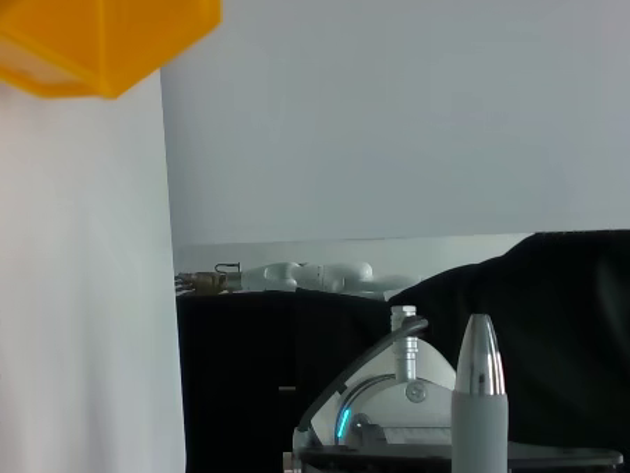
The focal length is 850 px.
[INFO] lens-to-spot at pixel (336, 161) distance: 78 cm.
[INFO] lens-to-spot at pixel (257, 209) distance: 80 cm.
[INFO] lens-to-spot at pixel (566, 49) distance: 74 cm.
[INFO] lens-to-spot at pixel (513, 129) distance: 76 cm.
[INFO] lens-to-spot at pixel (540, 60) distance: 74 cm.
[INFO] lens-to-spot at pixel (349, 62) distance: 76 cm.
